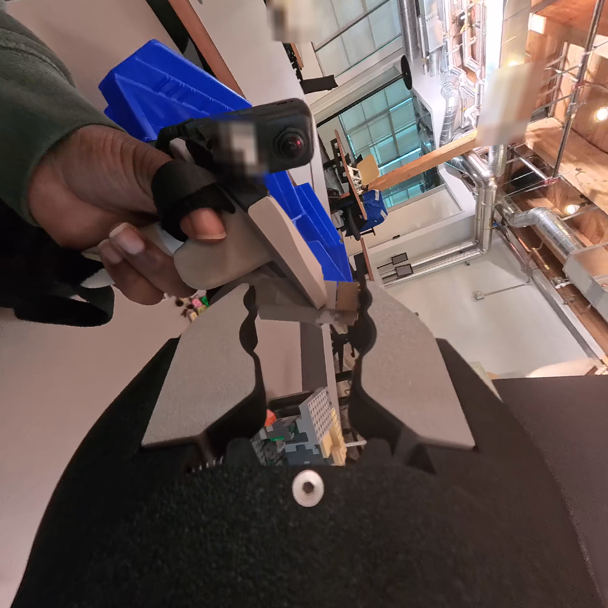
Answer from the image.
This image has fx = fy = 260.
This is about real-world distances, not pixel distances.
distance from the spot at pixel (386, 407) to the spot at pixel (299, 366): 491 millimetres
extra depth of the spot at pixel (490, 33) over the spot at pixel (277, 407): 2417 millimetres
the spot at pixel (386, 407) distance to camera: 68 millimetres
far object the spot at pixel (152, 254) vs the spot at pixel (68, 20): the spot at pixel (68, 20)
